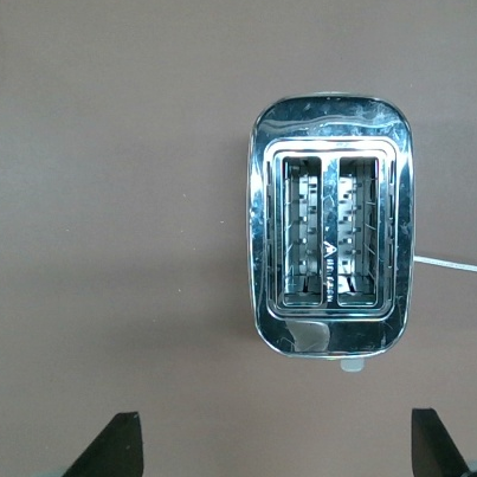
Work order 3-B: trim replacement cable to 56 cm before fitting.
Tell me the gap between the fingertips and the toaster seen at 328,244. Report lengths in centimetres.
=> 27.5cm
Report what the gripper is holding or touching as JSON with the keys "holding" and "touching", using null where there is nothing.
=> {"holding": null, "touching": null}
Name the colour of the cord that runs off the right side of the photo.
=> White
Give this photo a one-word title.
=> Toaster
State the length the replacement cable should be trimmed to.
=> The replacement cable should be trimmed to 56 cm.
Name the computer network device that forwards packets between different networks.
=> A router
